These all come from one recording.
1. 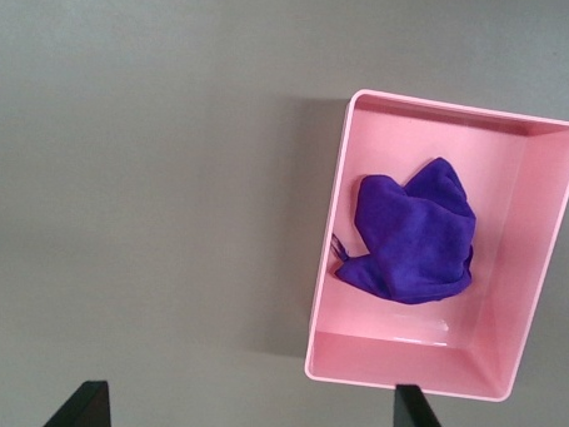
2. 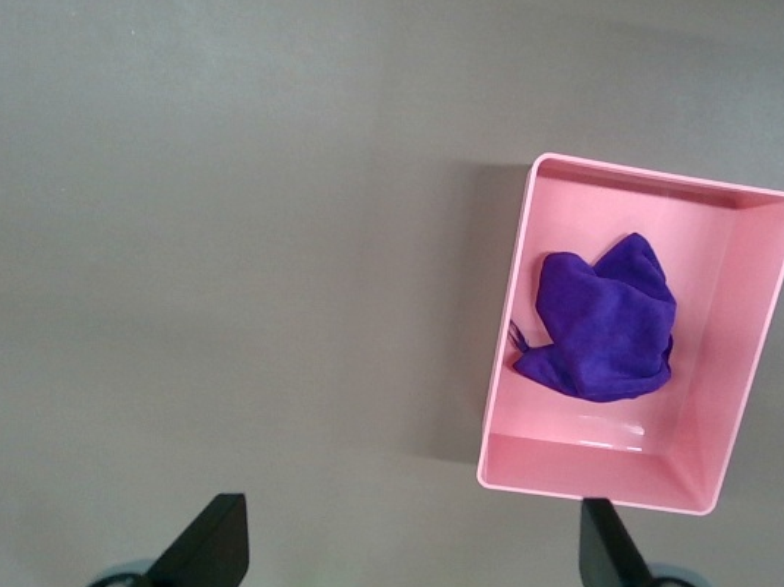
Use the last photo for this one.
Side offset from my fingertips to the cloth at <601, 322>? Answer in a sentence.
Taken left-right from the claw, the cloth at <601, 322> is located 15.8 cm to the right.
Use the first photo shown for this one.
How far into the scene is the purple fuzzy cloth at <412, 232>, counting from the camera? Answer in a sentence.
From the look of it, the purple fuzzy cloth at <412, 232> is 55.9 cm from the camera.
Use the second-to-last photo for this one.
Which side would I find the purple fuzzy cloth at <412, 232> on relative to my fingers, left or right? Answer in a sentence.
Relative to my fingers, the purple fuzzy cloth at <412, 232> is on my right.
